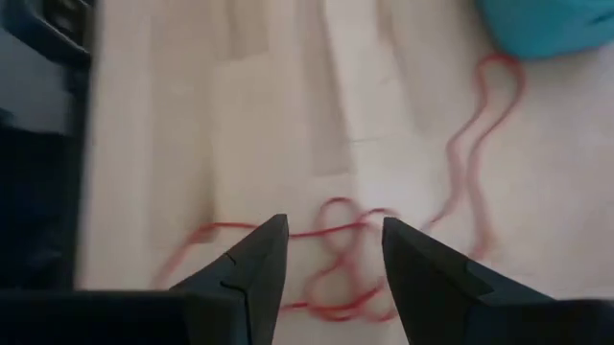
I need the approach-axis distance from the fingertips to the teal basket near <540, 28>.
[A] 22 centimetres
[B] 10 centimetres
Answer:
B
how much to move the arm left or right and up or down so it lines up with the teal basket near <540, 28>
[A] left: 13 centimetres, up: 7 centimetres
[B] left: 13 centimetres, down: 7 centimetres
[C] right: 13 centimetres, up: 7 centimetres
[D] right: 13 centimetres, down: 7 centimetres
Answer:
C
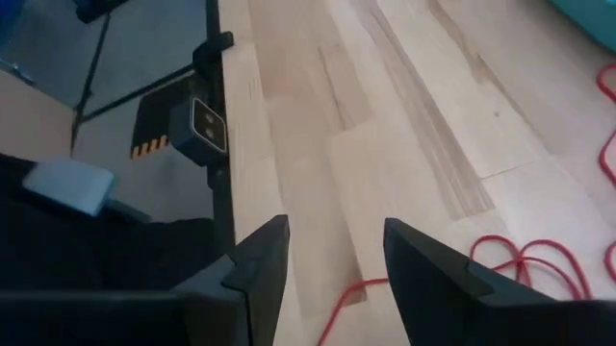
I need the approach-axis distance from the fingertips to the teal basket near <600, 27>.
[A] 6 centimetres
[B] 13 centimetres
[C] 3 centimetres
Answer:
B
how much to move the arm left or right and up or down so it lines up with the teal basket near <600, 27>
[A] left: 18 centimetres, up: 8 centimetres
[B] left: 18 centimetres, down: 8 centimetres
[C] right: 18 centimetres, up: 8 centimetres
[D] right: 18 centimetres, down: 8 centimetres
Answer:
C
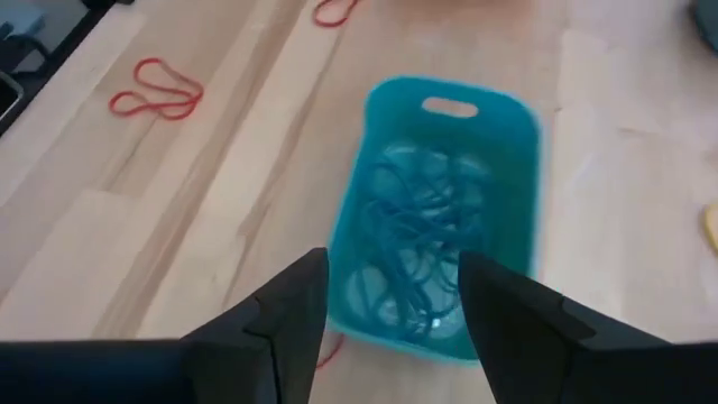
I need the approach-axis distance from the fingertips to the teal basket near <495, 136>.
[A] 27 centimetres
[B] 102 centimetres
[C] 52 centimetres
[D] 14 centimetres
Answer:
D
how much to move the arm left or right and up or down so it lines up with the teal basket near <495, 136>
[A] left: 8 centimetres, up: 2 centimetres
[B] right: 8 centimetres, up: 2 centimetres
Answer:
B
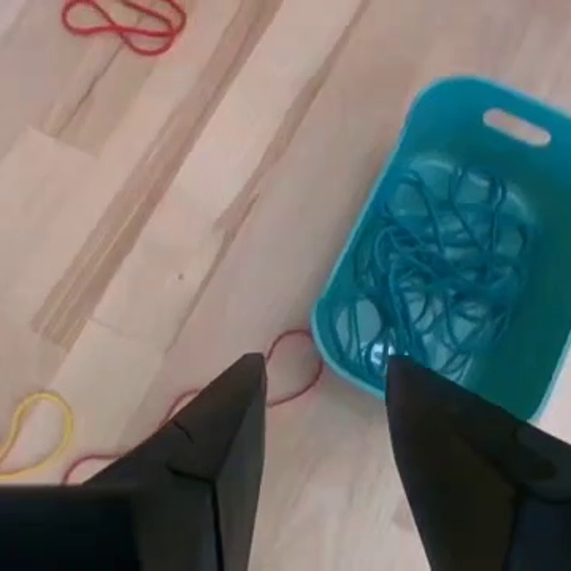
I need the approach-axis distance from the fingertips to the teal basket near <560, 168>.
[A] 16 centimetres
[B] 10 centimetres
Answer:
A
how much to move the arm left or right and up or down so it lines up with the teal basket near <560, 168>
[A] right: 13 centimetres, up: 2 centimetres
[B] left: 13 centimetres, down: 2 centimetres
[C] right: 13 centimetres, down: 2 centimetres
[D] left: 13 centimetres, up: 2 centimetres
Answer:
A
